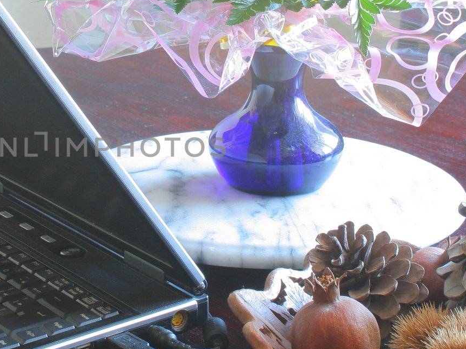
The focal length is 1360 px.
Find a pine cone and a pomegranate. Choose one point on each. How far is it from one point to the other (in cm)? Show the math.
Pine cone: pixel (371, 270), depth ≈ 91.5 cm
Pomegranate: pixel (333, 335), depth ≈ 84.8 cm
Offset across the image ≈ 5.0 cm
Depth offset = 91.5 - 84.8 = 6.7 cm
Total distance = √(offset across the image² + depth offset²) = √(5.0² + 6.7²) = 8.4 cm
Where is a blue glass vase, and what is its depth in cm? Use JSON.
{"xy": [276, 132], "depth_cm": 111.1}
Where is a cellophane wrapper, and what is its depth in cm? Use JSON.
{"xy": [311, 32], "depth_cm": 105.7}
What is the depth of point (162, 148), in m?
1.251
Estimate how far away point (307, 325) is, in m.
0.858
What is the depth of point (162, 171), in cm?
119.3
